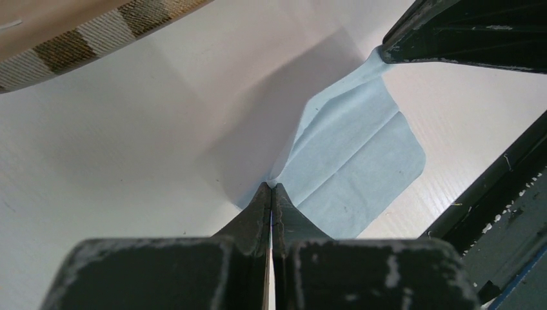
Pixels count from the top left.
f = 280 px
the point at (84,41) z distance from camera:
0.105 meters
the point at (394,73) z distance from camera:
0.204 meters
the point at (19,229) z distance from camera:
0.145 meters
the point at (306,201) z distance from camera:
0.190 meters
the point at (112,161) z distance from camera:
0.156 meters
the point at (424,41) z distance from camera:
0.138 meters
